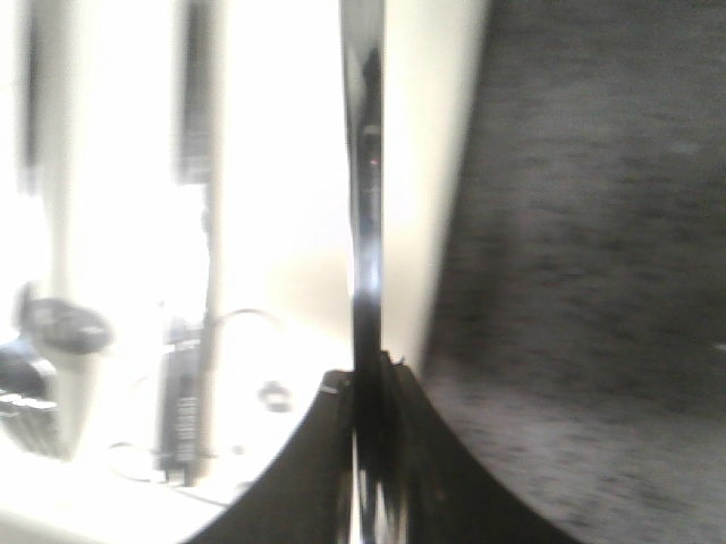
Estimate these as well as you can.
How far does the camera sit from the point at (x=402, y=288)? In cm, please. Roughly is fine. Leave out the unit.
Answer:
16
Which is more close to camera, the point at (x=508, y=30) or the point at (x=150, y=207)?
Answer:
point at (x=508, y=30)
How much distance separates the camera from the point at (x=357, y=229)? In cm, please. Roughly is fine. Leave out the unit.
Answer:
14
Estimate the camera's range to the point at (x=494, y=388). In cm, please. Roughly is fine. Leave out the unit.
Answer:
17
